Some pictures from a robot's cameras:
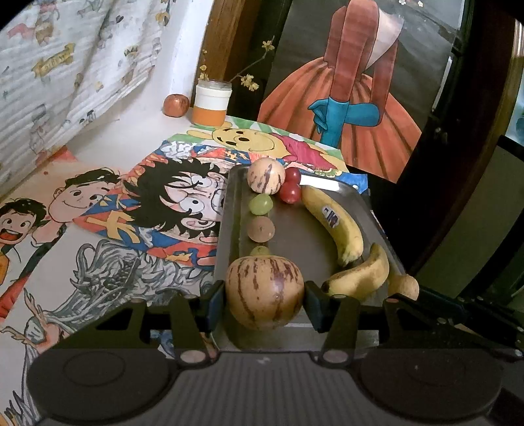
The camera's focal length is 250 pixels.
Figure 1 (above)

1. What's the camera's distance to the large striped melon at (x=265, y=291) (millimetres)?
The large striped melon at (x=265, y=291) sits about 123 mm away.
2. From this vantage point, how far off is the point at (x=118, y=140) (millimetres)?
Close to 351 mm.
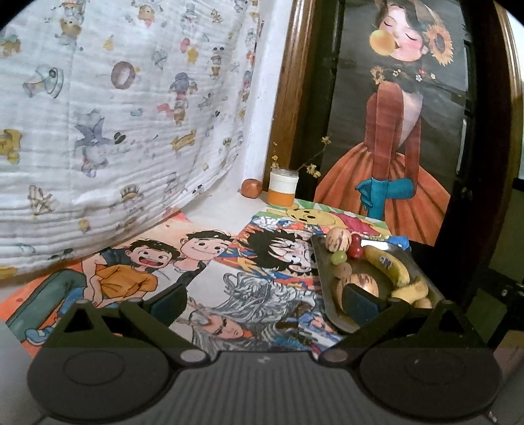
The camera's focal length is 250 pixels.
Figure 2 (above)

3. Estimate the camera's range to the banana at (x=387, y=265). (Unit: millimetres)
Roughly 357 mm.
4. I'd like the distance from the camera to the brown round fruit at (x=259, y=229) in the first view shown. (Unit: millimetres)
It's 236 mm away.
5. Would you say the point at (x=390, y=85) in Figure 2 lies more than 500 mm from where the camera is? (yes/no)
yes
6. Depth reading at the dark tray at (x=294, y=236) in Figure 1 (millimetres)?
About 267 mm from the camera.
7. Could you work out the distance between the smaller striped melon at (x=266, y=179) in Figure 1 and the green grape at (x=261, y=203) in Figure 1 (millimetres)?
Close to 43 mm.
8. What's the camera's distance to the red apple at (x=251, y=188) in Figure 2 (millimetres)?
Its depth is about 711 mm.
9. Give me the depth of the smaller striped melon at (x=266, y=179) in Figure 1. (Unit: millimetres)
Roughly 300 mm.
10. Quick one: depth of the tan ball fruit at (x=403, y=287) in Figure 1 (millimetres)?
The depth is 159 mm.
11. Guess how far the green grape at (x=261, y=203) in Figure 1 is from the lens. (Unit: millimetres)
Depth: 274 mm.
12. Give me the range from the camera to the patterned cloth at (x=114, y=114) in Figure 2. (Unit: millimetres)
Looks like 212 mm.
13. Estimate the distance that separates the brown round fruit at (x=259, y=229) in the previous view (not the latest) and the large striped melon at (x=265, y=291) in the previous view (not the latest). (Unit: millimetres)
I'd say 118 mm.
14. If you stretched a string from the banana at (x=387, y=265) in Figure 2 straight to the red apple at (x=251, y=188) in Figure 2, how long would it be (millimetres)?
Roughly 463 mm in a straight line.
